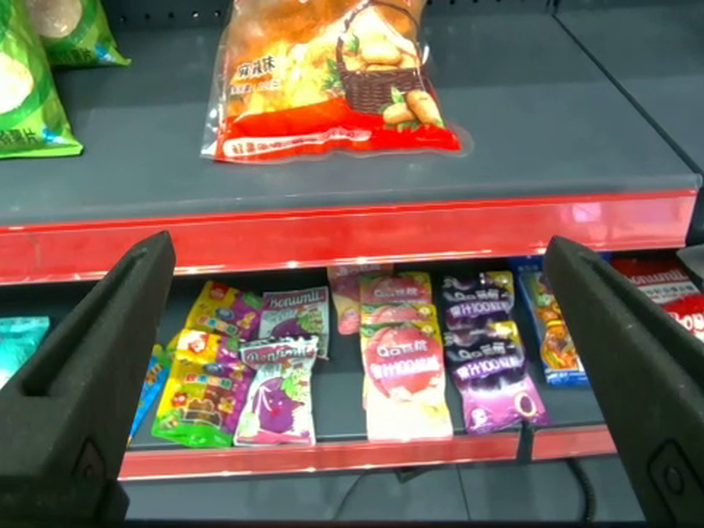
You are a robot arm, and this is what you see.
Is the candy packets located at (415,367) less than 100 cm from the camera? Yes
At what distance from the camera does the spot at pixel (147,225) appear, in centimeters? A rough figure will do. 31 cm
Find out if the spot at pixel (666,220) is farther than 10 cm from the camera Yes
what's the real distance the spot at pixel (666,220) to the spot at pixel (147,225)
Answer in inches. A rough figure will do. 14 in
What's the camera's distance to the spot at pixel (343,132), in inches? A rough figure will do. 14 in
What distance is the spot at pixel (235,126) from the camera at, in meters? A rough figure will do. 0.35 m
